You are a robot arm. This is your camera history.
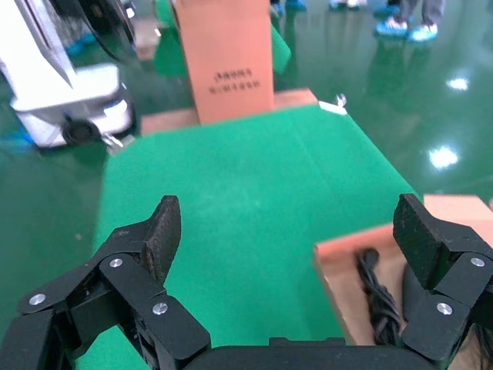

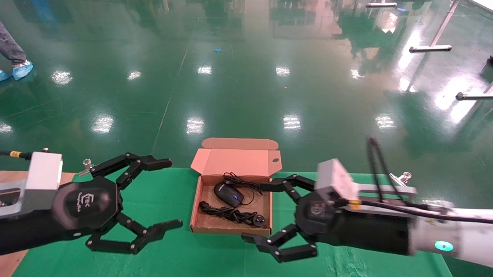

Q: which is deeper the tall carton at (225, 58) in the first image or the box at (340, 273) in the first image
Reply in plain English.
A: As for the tall carton at (225, 58) in the first image and the box at (340, 273) in the first image, the farther away is the tall carton.
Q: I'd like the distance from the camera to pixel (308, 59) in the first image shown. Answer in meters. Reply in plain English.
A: The z-distance from the camera to pixel (308, 59) in the first image shown is 2.76 meters.
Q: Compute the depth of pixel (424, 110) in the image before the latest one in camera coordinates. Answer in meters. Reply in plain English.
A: Pixel (424, 110) in the image before the latest one lies at roughly 2.01 meters from the camera.
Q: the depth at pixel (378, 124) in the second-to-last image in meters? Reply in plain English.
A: Pixel (378, 124) in the second-to-last image appears at a camera distance of 1.95 meters.
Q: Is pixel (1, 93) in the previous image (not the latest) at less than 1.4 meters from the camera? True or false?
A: False
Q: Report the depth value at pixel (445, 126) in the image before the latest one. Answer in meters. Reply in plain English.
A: The picture puts pixel (445, 126) in the image before the latest one at a depth of 1.86 meters.
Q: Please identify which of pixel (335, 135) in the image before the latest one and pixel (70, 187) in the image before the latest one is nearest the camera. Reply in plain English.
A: Measured from the camera, the closer of pixel (335, 135) in the image before the latest one and pixel (70, 187) in the image before the latest one is pixel (335, 135) in the image before the latest one.
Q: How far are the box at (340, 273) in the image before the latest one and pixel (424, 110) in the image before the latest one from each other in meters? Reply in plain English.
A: The box at (340, 273) in the image before the latest one and pixel (424, 110) in the image before the latest one are 1.89 meters apart.
